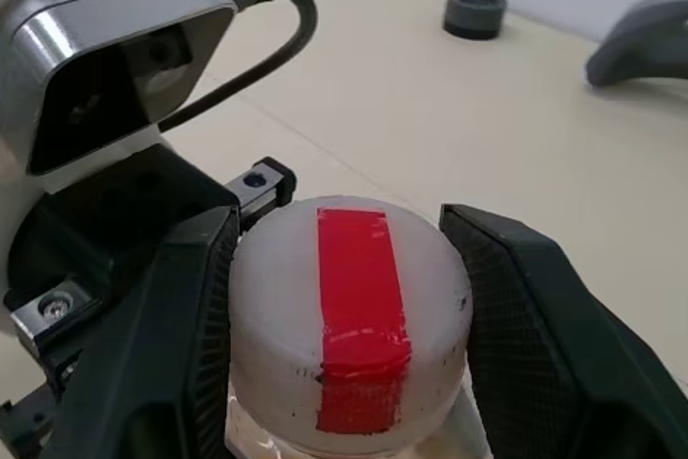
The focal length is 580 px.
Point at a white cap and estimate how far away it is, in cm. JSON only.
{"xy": [349, 316], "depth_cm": 7.9}
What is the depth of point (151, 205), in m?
0.137
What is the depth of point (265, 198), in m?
0.166
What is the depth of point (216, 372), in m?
0.071
